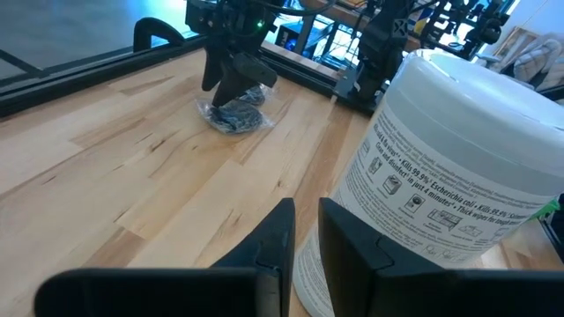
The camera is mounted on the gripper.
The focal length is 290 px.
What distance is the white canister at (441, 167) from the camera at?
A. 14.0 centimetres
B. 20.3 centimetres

A

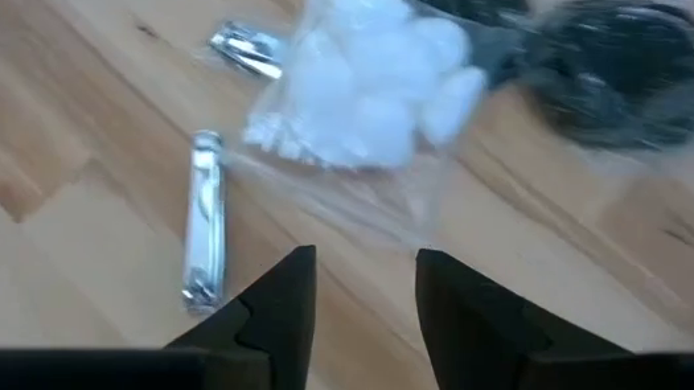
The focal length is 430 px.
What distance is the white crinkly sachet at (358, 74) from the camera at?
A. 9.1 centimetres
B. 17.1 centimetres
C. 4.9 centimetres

B

